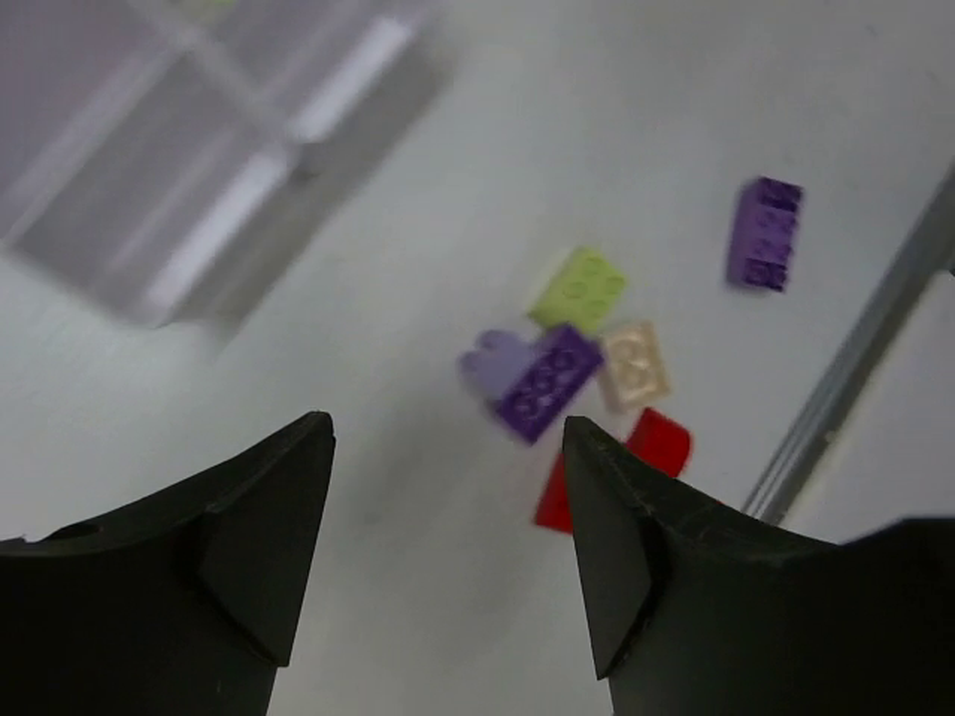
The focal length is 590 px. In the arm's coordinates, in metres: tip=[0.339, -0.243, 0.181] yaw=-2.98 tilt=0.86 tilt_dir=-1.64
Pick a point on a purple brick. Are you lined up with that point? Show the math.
Purple brick: pixel (767, 215)
Where the gripper would land if it went straight down: (377, 378)
Gap right in the image ≈ 0.223 m
Gap up in the image ≈ 0.093 m
Image right, in the arm's axes = (cos(yaw), sin(yaw)) = (cos(-2.98), sin(-2.98)) = (-0.987, -0.161)
Image up, in the arm's axes = (-sin(yaw), cos(yaw)) = (0.161, -0.987)
Move = gap right · image right + gap up · image up = 0.223 · (-0.987, -0.161) + 0.093 · (0.161, -0.987) = (-0.205, -0.128) m
Goal = tip + move = (0.339, -0.243) + (-0.205, -0.128) = (0.134, -0.371) m
Length of the move = √((-0.205)² + (-0.128)²) = 0.242 m
Lined up (within 0.02 m)? 0.242 ≥ 0.02, so no
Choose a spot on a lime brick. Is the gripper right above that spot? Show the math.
Lime brick: pixel (585, 290)
Where the gripper would land if it went straight down: (377, 378)
Gap right in the image ≈ 0.109 m
Gap up in the image ≈ 0.048 m
Image right, in the arm's axes = (cos(yaw), sin(yaw)) = (cos(-2.98), sin(-2.98)) = (-0.987, -0.161)
Image up, in the arm's axes = (-sin(yaw), cos(yaw)) = (0.161, -0.987)
Move = gap right · image right + gap up · image up = 0.109 · (-0.987, -0.161) + 0.048 · (0.161, -0.987) = (-0.100, -0.065) m
Goal = tip + move = (0.339, -0.243) + (-0.100, -0.065) = (0.239, -0.308) m
Length of the move = √((-0.100)² + (-0.065)²) = 0.119 m
Lined up (within 0.02 m)? 0.119 ≥ 0.02, so no
